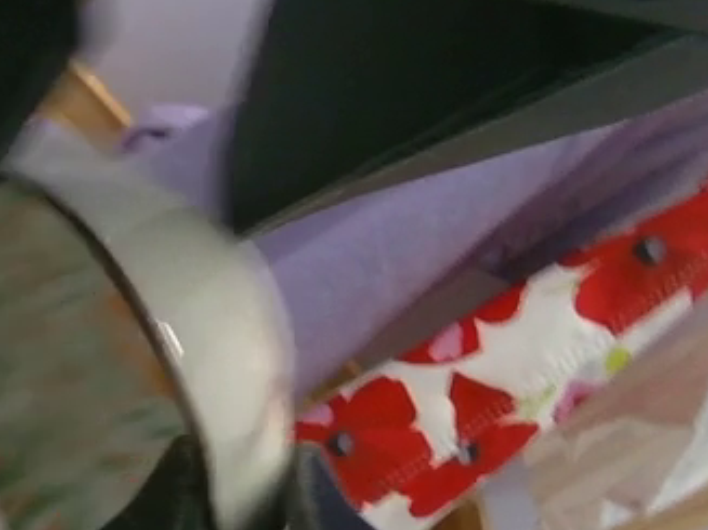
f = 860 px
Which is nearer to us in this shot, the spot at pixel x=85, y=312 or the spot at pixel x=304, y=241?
The spot at pixel x=85, y=312.

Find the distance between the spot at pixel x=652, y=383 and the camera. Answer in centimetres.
35.9 cm.

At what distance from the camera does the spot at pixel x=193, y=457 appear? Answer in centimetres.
12.5 cm.

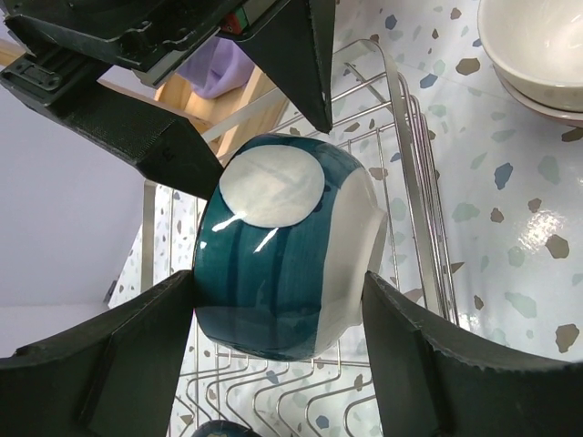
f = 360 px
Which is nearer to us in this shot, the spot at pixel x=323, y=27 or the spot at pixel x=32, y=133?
The spot at pixel x=323, y=27.

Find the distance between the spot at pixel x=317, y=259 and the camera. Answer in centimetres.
13.3 cm.

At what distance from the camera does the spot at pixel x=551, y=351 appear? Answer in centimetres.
22.6 cm.

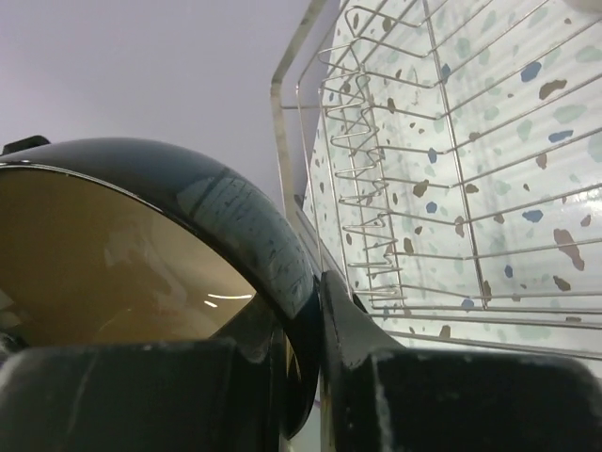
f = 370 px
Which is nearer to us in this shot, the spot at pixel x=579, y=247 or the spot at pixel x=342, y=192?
The spot at pixel x=579, y=247.

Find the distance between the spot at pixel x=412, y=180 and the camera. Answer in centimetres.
39.3 cm.

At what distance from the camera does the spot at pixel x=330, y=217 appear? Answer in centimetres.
58.5 cm.

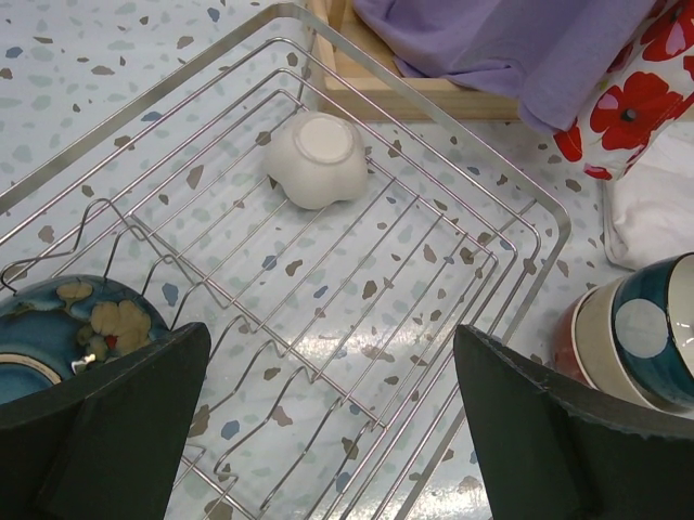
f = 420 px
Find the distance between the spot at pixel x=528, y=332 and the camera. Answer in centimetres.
41.7 cm.

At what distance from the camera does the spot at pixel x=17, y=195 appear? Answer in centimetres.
26.0 cm.

